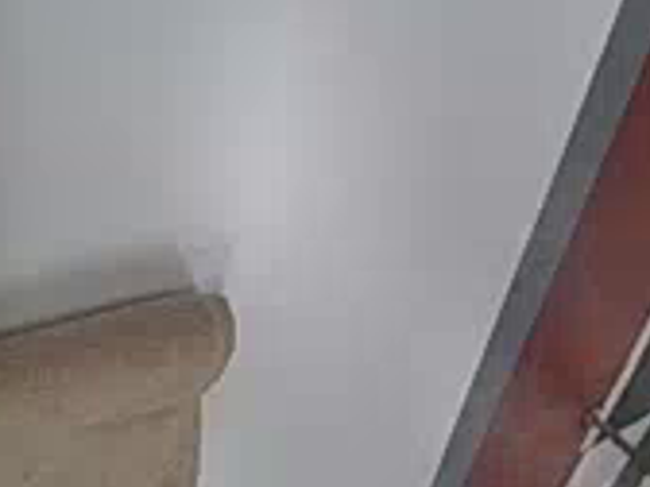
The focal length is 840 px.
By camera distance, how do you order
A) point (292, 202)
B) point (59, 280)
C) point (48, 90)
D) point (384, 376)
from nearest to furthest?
point (48, 90) → point (59, 280) → point (292, 202) → point (384, 376)

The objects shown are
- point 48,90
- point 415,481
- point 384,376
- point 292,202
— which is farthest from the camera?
point 415,481

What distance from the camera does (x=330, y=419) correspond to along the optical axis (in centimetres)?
57.0

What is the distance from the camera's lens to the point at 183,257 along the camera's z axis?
1.289 ft

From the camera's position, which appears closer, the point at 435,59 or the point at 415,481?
the point at 435,59

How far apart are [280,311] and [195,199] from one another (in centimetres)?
11.1

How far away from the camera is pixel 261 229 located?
41.5 centimetres

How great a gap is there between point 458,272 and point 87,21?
32.8cm

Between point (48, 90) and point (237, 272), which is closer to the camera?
point (48, 90)

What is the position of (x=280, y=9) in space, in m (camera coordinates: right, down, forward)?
(-0.019, -0.097, 0.342)

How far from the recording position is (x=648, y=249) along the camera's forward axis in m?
2.91

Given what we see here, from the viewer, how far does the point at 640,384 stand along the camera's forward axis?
355.1cm

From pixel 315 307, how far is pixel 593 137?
6.444ft

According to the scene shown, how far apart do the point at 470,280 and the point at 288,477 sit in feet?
0.60

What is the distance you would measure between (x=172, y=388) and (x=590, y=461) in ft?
12.20

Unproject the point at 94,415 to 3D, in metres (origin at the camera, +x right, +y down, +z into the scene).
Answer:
(-0.105, 0.078, 0.374)

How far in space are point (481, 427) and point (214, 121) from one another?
271.9 cm

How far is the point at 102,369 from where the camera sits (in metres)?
0.36

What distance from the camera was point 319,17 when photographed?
0.36 meters

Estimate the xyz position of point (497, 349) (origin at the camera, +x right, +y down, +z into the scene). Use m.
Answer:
(0.524, 0.328, 2.684)

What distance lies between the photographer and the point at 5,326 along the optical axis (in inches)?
13.88

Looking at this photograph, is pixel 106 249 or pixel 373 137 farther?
pixel 373 137

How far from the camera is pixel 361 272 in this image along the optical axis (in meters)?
0.49
